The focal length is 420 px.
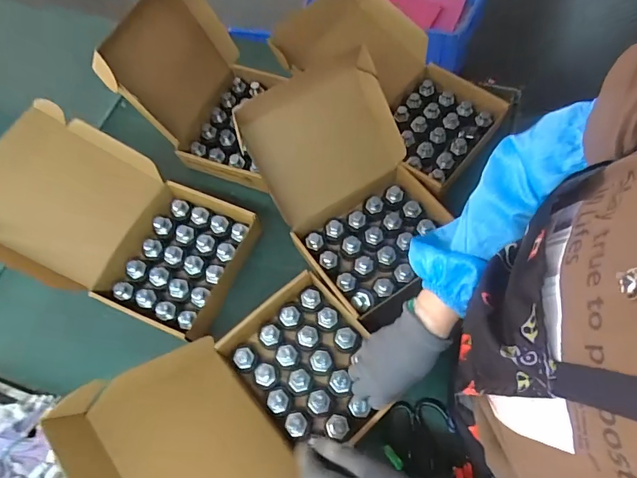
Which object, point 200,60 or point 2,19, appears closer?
point 200,60

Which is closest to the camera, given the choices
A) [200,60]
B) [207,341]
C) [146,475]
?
[146,475]

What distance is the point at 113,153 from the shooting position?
2.205 feet

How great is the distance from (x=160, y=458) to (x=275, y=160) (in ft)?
1.32

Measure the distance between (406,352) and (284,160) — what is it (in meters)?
0.33

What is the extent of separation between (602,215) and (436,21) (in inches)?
66.17

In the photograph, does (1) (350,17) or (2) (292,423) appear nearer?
(2) (292,423)

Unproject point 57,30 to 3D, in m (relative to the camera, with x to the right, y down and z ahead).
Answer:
(-0.758, -0.604, 1.235)

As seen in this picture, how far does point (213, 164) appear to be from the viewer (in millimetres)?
709

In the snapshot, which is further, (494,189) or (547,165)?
(494,189)

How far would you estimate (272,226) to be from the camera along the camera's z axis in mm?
707

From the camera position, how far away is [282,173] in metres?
0.63

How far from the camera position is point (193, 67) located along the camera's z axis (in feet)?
2.56

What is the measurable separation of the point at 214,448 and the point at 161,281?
28.1cm

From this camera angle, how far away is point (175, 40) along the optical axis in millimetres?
734

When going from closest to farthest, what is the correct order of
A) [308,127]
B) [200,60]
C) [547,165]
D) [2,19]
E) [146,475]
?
[547,165]
[146,475]
[308,127]
[200,60]
[2,19]

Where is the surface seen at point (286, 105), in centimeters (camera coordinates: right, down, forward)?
(-4.5, -18.8, 59.1)

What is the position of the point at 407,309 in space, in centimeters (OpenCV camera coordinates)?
(10.2, 8.1, 48.0)

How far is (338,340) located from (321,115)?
1.069ft

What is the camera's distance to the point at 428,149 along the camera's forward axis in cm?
71.4

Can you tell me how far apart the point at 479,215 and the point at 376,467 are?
0.27m

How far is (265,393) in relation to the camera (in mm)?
579

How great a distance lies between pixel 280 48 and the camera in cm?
70.3
